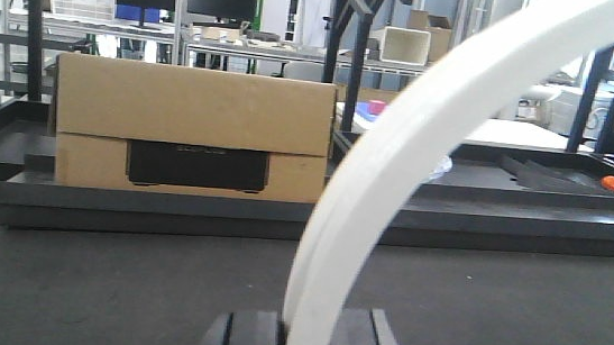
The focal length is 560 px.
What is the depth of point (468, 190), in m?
1.33
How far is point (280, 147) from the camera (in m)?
0.97
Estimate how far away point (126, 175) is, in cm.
93.2
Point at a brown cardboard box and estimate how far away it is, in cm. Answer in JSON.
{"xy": [117, 103], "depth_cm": 89.4}
